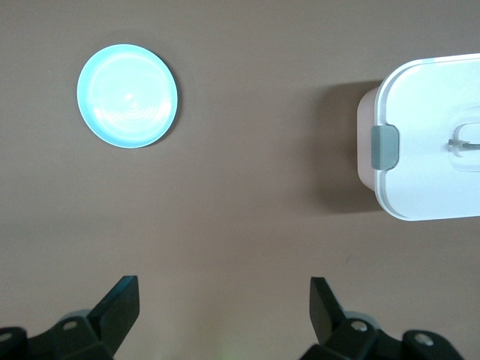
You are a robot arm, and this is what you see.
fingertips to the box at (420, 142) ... 15.4 inches
